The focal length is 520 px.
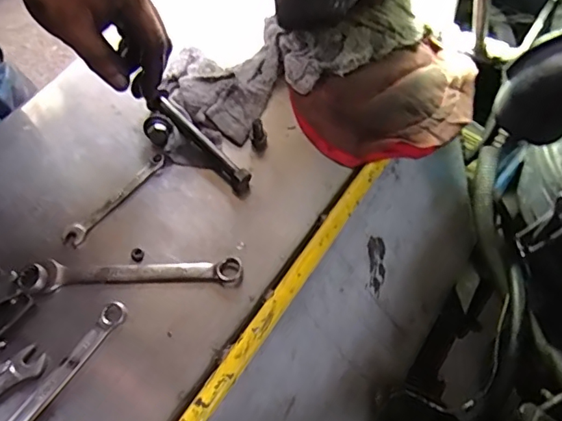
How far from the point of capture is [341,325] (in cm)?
48.4

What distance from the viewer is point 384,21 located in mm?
523

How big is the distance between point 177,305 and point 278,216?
11.7cm

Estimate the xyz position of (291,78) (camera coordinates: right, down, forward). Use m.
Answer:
(0.010, -0.130, 0.512)

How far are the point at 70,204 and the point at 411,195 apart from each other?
33.5 cm

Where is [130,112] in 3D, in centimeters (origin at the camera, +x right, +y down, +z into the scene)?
(-14.6, -9.5, 50.0)

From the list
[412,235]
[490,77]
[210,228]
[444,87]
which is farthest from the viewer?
[490,77]

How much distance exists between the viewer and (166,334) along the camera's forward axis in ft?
1.282

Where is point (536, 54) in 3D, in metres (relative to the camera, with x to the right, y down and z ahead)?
(0.192, -0.117, 0.392)

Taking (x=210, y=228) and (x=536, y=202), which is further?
(x=536, y=202)

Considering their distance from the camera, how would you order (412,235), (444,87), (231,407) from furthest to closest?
1. (412,235)
2. (444,87)
3. (231,407)

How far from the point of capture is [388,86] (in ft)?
1.636

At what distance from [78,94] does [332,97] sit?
25.6 cm

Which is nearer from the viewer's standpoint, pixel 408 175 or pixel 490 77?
pixel 408 175

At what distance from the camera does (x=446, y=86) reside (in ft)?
1.635

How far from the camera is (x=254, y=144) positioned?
480 mm

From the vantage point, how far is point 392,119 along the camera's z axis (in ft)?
1.586

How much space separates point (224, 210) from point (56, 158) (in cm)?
17.1

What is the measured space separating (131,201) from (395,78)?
276mm

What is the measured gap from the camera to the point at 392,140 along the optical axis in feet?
1.563

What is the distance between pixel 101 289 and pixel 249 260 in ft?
0.395

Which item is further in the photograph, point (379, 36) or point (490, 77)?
point (490, 77)

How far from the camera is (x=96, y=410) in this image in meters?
0.361
